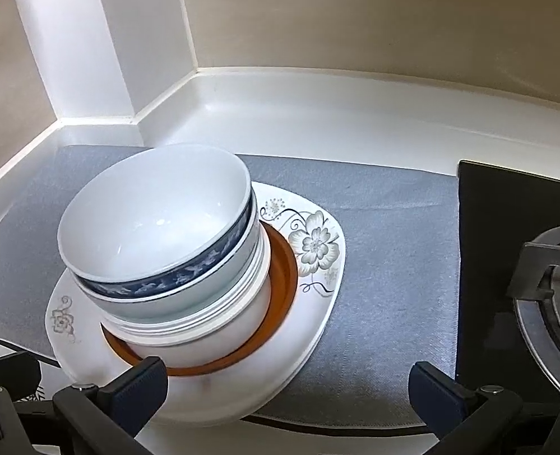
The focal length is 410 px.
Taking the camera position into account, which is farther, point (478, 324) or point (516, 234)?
point (516, 234)

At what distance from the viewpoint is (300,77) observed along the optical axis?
51.7cm

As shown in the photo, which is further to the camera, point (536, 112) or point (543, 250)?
point (536, 112)

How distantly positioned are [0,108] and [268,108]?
14.04 inches

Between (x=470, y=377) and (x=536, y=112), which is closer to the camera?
(x=470, y=377)

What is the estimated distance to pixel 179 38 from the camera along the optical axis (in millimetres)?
523

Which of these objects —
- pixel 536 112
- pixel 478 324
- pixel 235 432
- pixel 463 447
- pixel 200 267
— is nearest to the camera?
pixel 463 447

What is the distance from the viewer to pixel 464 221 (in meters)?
0.355

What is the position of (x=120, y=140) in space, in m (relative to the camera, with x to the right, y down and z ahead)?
(-0.201, -0.113, 0.498)

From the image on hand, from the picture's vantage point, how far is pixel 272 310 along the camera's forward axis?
25.9 centimetres

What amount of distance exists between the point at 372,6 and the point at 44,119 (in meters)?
0.446

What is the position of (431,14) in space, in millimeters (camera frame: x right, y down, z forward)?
(169, -246, 413)

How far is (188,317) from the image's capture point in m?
0.214

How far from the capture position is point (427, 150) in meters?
0.449

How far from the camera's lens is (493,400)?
3.14 inches

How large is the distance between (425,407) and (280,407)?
15.5 centimetres

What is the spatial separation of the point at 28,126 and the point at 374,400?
524mm

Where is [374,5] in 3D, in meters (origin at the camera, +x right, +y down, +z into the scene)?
(0.107, -0.260, 0.432)

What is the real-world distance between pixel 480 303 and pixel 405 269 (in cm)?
6.4

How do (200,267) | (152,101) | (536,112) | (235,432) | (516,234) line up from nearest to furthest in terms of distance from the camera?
(200,267), (235,432), (516,234), (536,112), (152,101)

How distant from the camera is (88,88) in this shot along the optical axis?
18.55 inches

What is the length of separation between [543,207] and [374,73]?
0.846 ft

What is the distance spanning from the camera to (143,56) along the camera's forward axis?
468mm
